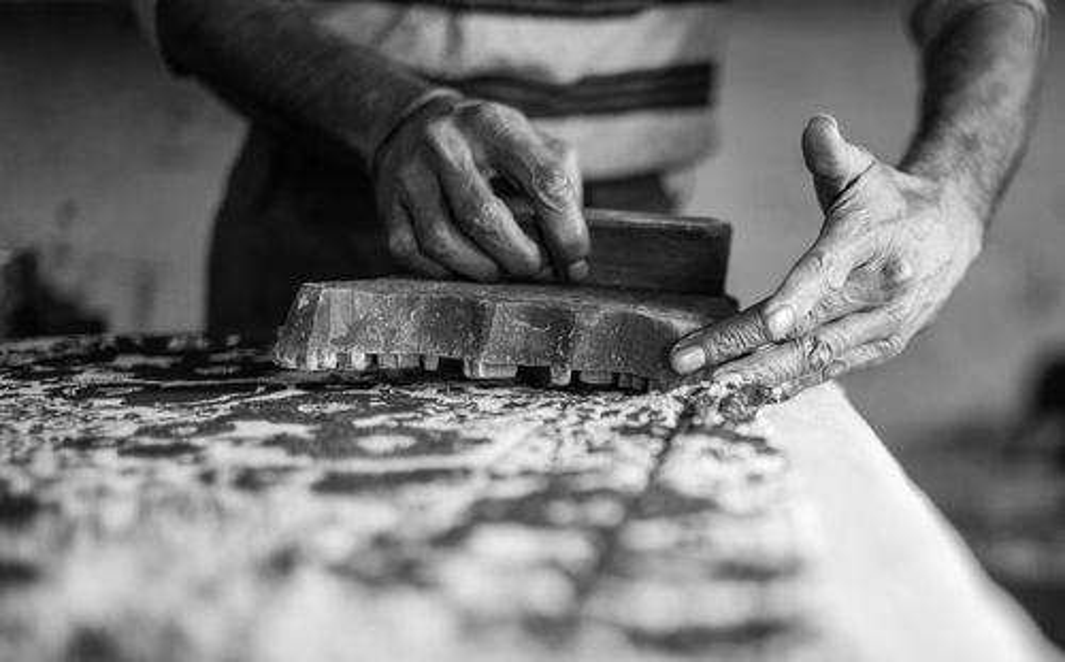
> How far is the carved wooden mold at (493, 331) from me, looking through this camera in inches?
Around 36.8 inches.
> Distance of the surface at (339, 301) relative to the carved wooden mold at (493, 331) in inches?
Close to 3.2 inches.
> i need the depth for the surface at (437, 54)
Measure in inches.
48.7 inches or so.
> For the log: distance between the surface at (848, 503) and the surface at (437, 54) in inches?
The distance is about 22.6 inches.
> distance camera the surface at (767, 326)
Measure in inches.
Around 36.6 inches.
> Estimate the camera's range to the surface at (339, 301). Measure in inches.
37.1 inches from the camera.
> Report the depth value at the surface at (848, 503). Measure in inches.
About 30.2 inches.
